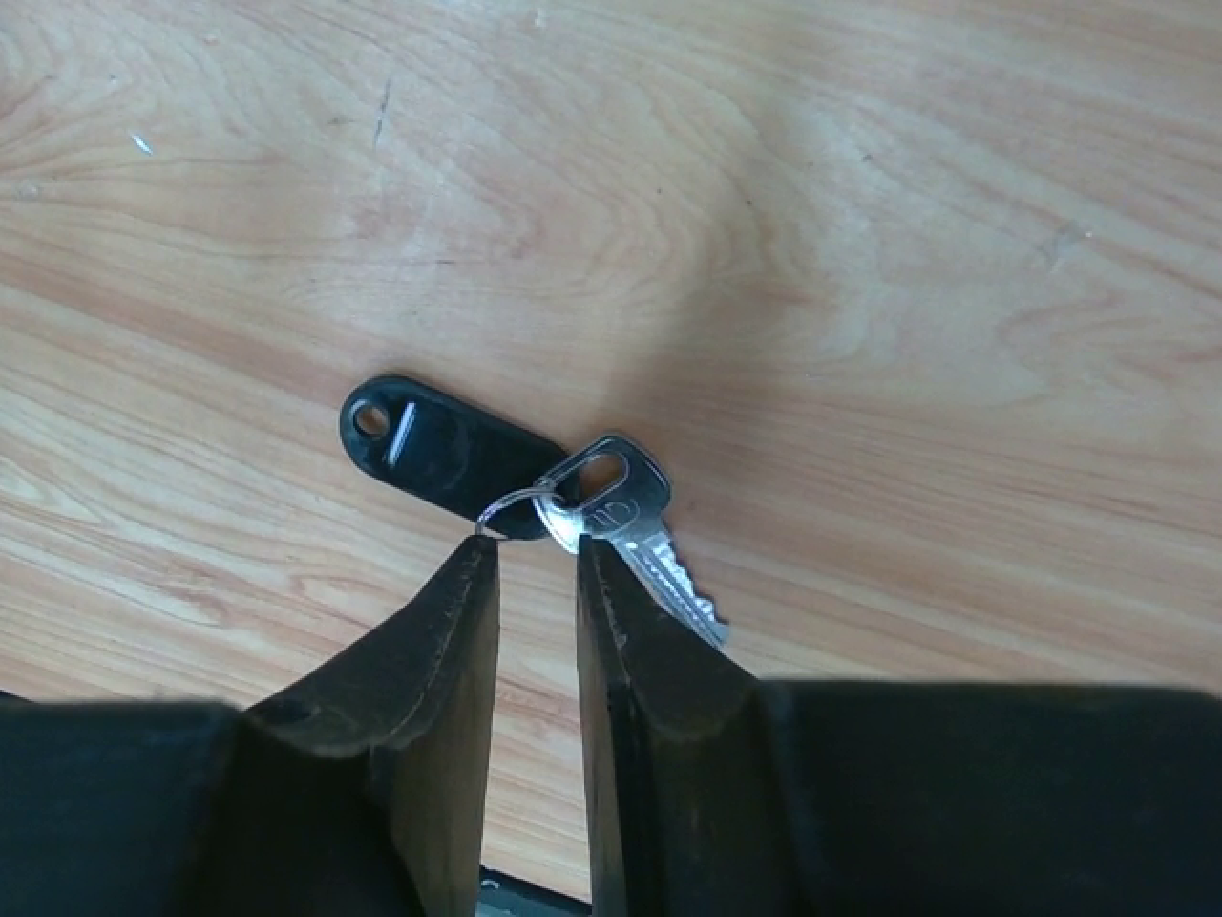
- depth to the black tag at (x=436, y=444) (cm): 15.8
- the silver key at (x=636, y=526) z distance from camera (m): 0.158
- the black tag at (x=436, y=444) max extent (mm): 38
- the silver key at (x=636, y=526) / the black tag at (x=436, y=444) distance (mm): 42
